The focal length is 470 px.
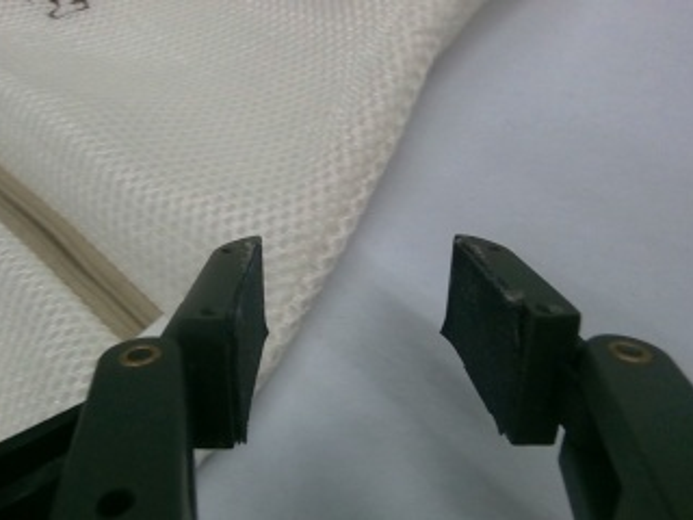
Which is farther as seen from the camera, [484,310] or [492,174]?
[492,174]

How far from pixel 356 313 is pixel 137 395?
84 mm

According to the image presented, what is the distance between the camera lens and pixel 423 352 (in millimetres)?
129

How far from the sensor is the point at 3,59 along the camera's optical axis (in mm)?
203

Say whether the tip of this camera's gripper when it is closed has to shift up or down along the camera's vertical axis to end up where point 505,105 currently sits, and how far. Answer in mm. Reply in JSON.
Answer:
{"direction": "up", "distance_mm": 61}

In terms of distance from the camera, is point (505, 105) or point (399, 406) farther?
point (505, 105)

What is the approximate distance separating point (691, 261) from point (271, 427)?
0.404 ft

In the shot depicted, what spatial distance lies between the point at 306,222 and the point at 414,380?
52 millimetres

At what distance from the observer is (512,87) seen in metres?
0.170

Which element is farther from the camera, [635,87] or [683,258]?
[635,87]

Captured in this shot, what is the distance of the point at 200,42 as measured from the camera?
0.660ft

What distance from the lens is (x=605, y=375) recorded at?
0.213ft

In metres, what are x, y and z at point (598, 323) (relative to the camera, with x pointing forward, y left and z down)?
(0.127, -0.067, 0.017)

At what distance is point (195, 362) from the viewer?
0.070 meters

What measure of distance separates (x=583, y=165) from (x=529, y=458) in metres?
0.091

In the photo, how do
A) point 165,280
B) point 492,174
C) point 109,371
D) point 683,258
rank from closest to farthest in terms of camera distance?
point 109,371, point 165,280, point 683,258, point 492,174

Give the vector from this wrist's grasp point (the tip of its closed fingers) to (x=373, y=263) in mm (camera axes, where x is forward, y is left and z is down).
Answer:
(31, -3, -5)

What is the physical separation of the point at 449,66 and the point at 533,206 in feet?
0.227

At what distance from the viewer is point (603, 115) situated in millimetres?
159

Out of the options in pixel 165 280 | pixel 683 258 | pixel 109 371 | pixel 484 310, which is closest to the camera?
pixel 109 371

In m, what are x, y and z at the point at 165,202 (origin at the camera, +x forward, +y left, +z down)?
(0.120, 0.047, -0.015)

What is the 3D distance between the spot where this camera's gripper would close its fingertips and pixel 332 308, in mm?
28

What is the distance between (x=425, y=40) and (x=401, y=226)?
71mm

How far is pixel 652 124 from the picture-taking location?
15.5cm

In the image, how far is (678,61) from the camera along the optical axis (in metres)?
0.167

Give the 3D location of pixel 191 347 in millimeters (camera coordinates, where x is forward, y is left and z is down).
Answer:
(69, 23, 13)

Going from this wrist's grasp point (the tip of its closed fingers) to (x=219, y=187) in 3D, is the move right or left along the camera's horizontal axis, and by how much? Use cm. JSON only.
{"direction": "left", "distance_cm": 3.8}
